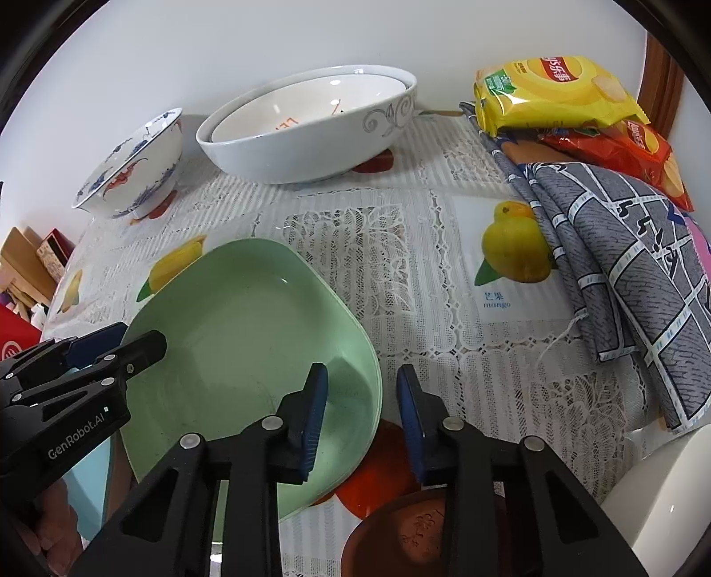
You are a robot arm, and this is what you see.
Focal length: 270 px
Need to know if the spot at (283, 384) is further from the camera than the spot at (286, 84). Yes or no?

No

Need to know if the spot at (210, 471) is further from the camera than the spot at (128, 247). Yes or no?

No

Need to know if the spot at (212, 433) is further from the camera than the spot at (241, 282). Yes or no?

No

